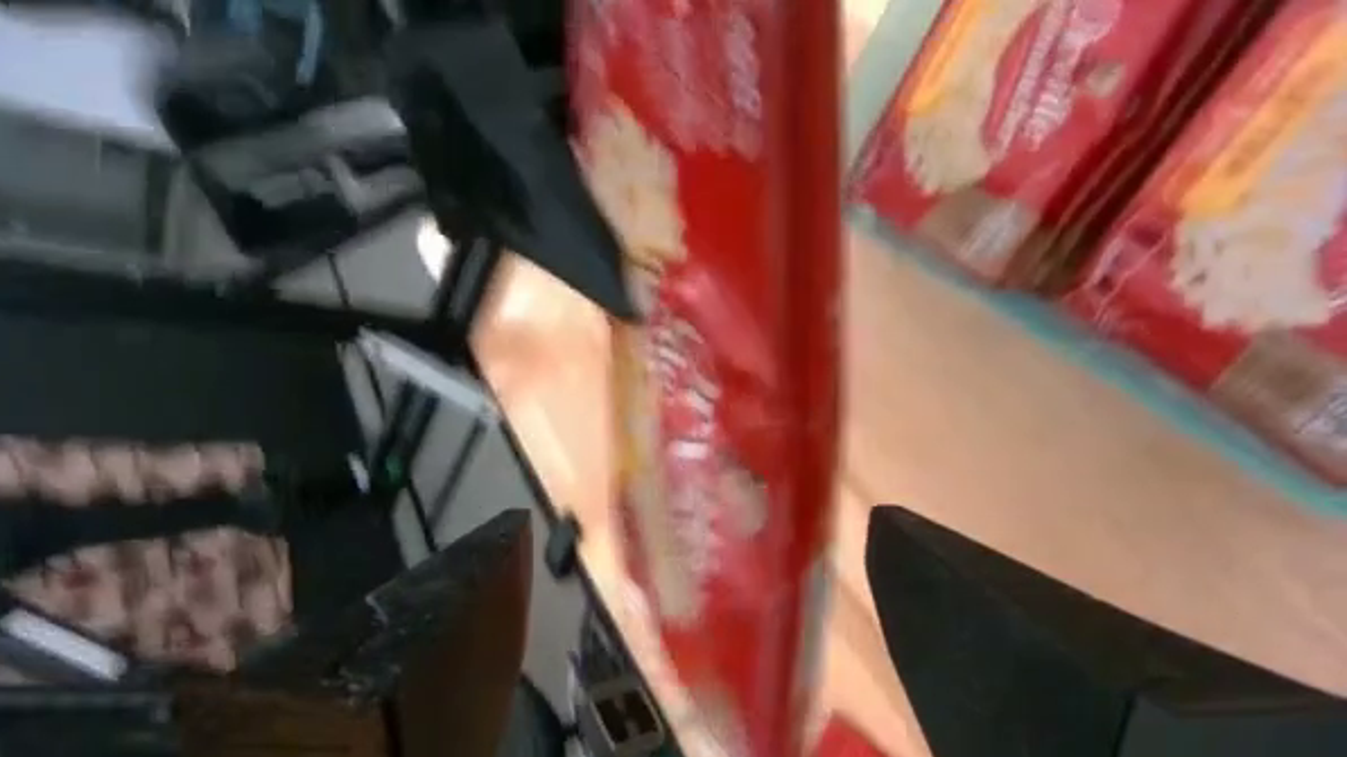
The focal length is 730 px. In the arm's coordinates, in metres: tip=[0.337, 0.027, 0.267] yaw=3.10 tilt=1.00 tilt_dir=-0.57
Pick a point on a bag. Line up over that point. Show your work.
Bag: at (726, 430)
Going straight down, the gripper lands at: (1237, 496)
Error right in the picture ≈ -0.019 m
Error up in the picture ≈ 0.017 m
Picture right, in the arm's axes = (cos(yaw), sin(yaw)) = (cos(3.10), sin(3.10)) = (-0.999, 0.042)
Picture up, in the arm's axes = (-sin(yaw), cos(yaw)) = (-0.042, -0.999)
Move = error right · picture right + error up · picture up = -0.019 · (-0.999, 0.042) + 0.017 · (-0.042, -0.999) = (0.018, -0.018) m
Target = tip + move = (0.337, 0.027) + (0.018, -0.018) = (0.355, 0.009) m
Length of the move = √(0.018² + (-0.018)²) = 0.025 m
Lined up before moving (within 0.02 m)? 0.025 ≥ 0.02, so no
